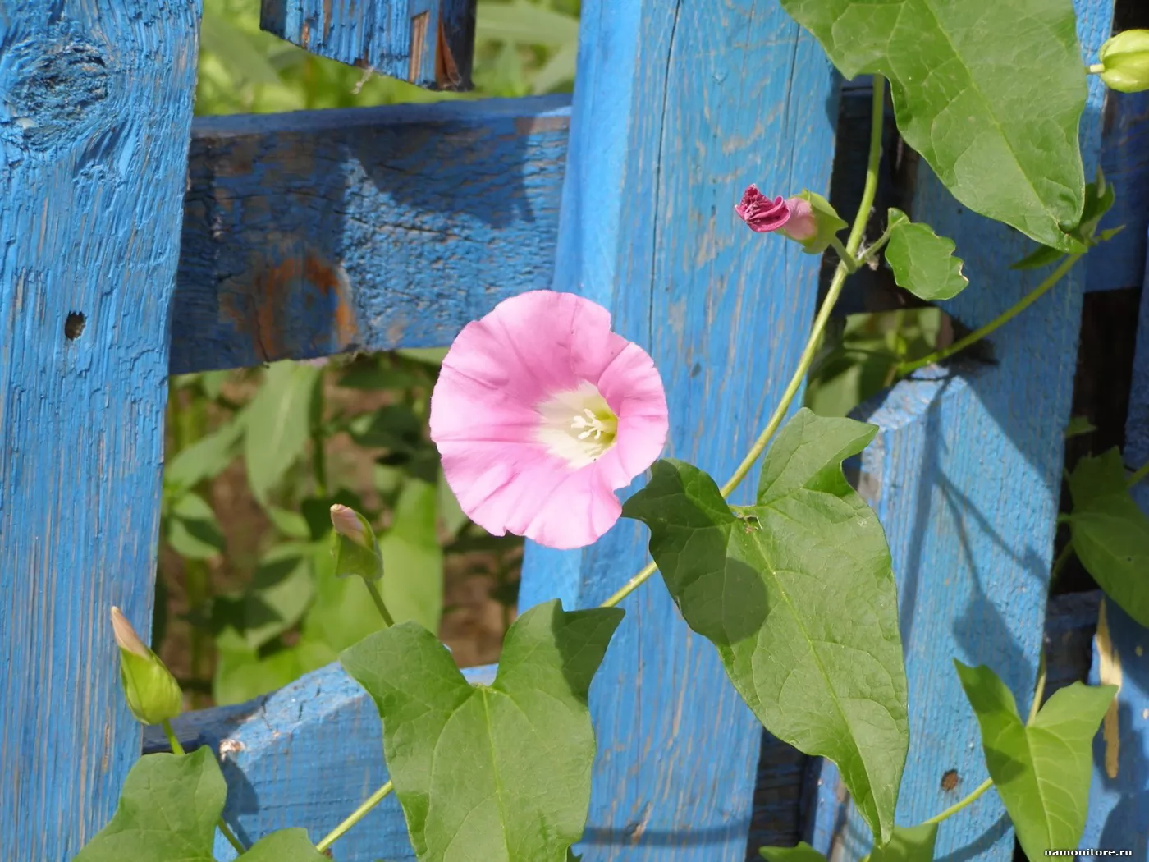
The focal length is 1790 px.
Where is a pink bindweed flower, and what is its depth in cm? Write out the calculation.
Pixel: (546, 417)
Opposite edges: (542, 543), (551, 291)
Size in pixels = √((551 − 542)² + (543 − 291)²) = 252 px
True size ≈ 5.3 cm
Depth = focal length × true size / size in pixels = 1790 × 5.3 / 252 = 37.6 cm
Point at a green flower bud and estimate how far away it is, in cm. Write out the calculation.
Pixel: (144, 676)
Opposite edges: (112, 609), (166, 720)
Size in pixels = √((166 − 112)² + (720 − 609)²) = 123 px
True size ≈ 2.8 cm
Depth = focal length × true size / size in pixels = 1790 × 2.8 / 123 = 40.7 cm
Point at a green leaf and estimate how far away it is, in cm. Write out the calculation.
Pixel: (795, 601)
Opposite edges: (695, 467), (892, 829)
Size in pixels = √((892 − 695)² + (829 − 467)²) = 412 px
True size ≈ 8.8 cm
Depth = focal length × true size / size in pixels = 1790 × 8.8 / 412 = 38.2 cm
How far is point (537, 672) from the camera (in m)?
0.402
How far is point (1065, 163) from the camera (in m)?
0.385
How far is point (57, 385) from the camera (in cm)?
40.4
